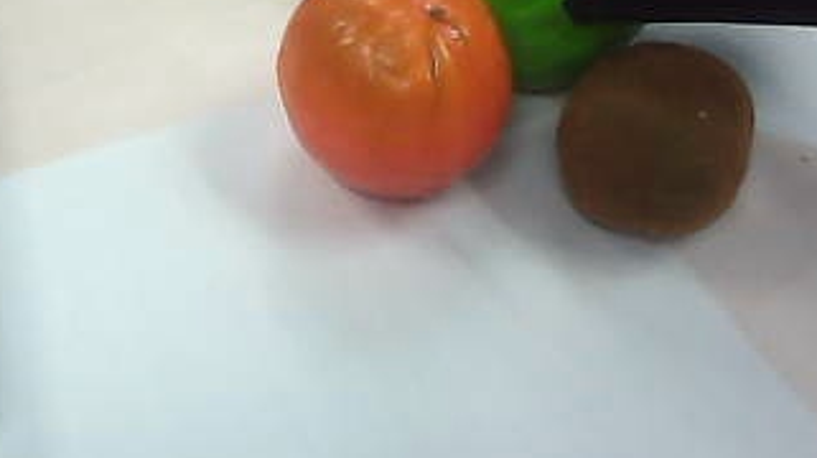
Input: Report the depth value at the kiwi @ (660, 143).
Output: 35.9cm
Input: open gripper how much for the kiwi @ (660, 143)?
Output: 6.0cm
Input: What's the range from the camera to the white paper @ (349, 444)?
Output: 33.2cm
